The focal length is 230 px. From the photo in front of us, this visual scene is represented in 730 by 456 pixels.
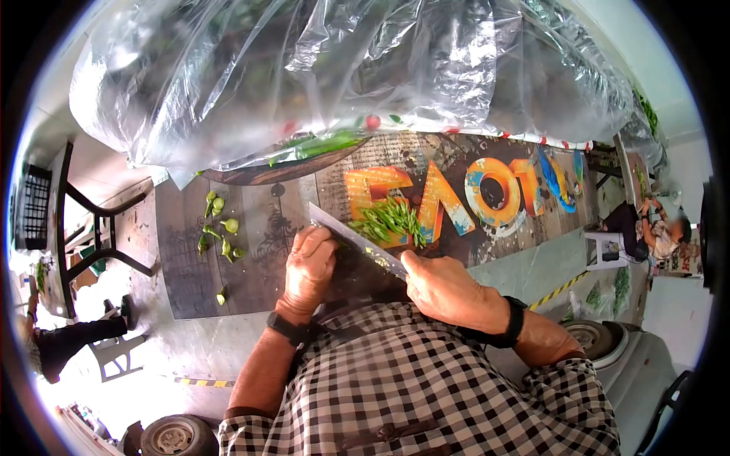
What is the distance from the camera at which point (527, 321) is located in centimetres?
21.9

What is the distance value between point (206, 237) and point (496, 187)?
0.563 meters

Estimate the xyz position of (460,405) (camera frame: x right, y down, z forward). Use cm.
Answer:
(8.7, 15.4, 15.6)

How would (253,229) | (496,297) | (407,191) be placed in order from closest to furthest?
1. (496,297)
2. (253,229)
3. (407,191)

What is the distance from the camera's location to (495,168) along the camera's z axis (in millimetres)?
421

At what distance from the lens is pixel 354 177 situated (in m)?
0.379

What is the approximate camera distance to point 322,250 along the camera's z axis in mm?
311

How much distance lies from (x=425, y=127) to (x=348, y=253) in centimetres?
25.3

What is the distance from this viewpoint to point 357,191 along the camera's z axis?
38.0cm

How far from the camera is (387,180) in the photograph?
38.7cm

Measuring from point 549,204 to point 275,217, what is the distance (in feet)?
2.031

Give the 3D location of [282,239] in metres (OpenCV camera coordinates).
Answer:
(-0.131, 0.007, 0.360)

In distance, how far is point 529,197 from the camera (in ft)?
1.438

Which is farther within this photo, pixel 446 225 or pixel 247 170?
pixel 446 225

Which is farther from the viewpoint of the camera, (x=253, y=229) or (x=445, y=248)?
(x=445, y=248)

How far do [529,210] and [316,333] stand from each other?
1.702 ft

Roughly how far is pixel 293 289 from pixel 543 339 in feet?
1.134

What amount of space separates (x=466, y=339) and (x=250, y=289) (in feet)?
1.116

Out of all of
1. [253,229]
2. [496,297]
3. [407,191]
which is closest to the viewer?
[496,297]

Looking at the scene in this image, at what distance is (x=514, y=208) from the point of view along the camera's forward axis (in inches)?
16.76

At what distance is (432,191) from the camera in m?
0.398

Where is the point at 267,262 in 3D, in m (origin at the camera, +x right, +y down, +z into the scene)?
(-0.156, 0.045, 0.356)
